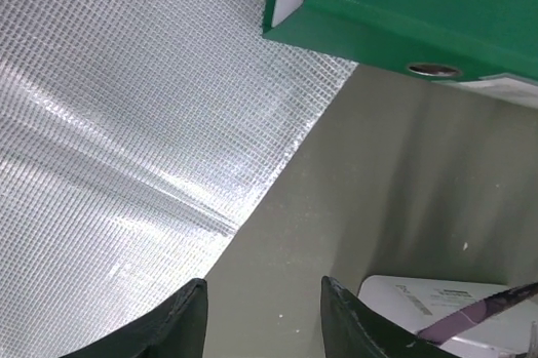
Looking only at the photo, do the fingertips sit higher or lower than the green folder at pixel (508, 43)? Lower.
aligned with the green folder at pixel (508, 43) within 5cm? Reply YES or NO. NO
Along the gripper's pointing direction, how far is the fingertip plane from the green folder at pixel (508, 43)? 3.9in forward.
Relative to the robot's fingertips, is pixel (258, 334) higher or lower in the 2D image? Lower.
